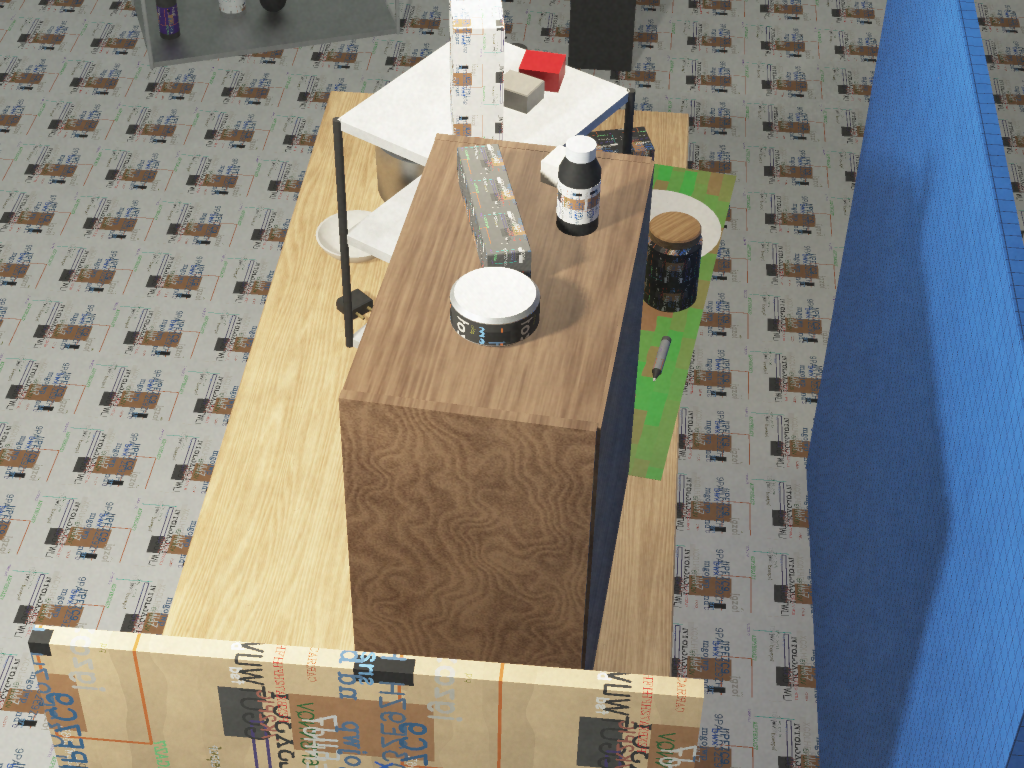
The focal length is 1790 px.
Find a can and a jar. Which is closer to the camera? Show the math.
Can: pixel (494, 306), depth ≈ 166.6 cm
Jar: pixel (673, 262), depth ≈ 238.4 cm
Comparison: 166.6 < 238.4
Answer: can
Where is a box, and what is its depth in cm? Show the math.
Position in the image: (492, 209)
Opposite edges: (469, 219), (517, 206)
Span in the image = √((517 − 469)² + (219 − 206)²) = 50 px
Physical span ≈ 5.0 cm
Depth = focal length × physical span ÷ span in the image = 1790 × 5.0 ÷ 50 = 179.0 cm
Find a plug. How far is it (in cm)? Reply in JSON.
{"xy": [358, 304], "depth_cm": 241.8}
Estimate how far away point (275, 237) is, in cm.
380.9
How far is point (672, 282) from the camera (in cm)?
240.6
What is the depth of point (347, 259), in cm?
228.6
